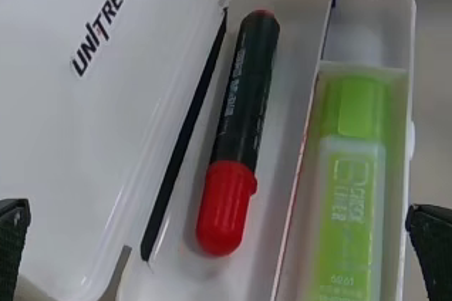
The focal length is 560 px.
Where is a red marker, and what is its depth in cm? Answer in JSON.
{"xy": [229, 189], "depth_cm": 19.7}
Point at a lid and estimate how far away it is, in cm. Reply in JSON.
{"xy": [46, 84], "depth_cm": 16.6}
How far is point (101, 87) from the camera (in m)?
0.19
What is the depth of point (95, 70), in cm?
18.7
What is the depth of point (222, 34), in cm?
25.8
